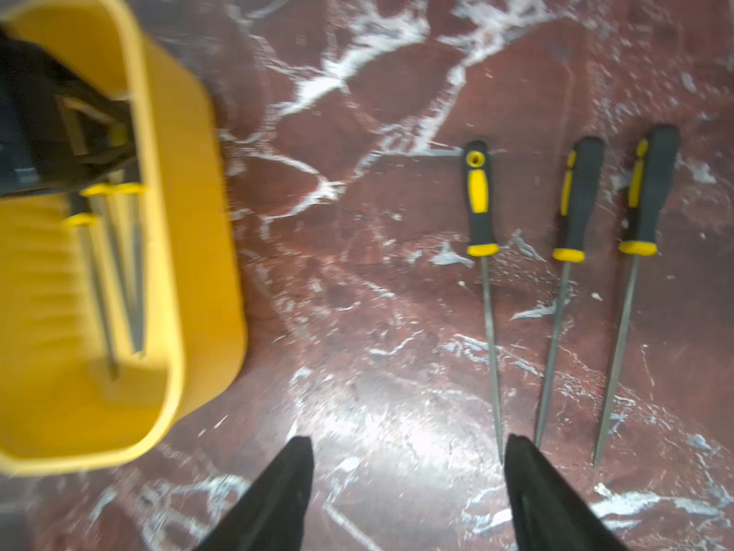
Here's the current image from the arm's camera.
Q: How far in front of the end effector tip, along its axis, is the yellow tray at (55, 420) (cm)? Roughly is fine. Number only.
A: 8
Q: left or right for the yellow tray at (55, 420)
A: left
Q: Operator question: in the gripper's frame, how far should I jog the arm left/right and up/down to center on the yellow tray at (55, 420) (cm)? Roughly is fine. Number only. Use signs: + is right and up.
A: (-24, -9)
